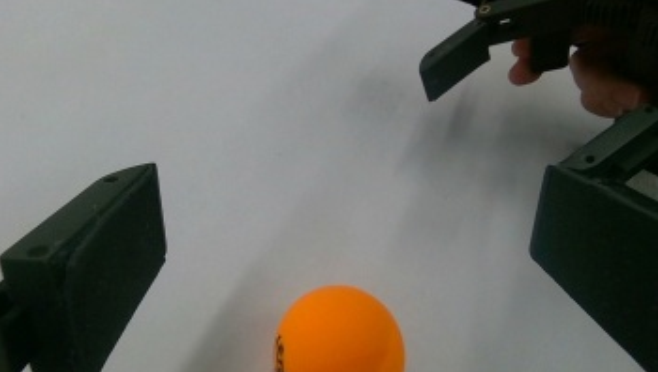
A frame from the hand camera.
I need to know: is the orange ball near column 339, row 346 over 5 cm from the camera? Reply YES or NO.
YES

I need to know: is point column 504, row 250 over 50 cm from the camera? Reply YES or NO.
NO

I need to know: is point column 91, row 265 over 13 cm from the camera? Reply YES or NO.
NO

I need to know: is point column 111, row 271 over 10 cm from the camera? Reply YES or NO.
NO

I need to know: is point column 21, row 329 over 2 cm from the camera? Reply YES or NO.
YES

